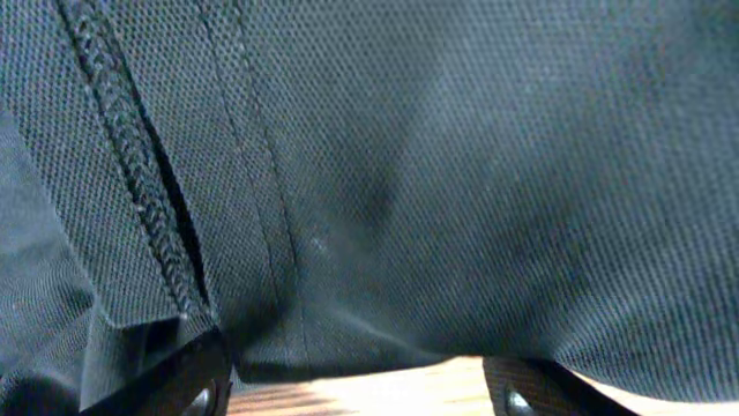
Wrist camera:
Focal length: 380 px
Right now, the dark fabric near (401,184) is 2 inches from the gripper tips.
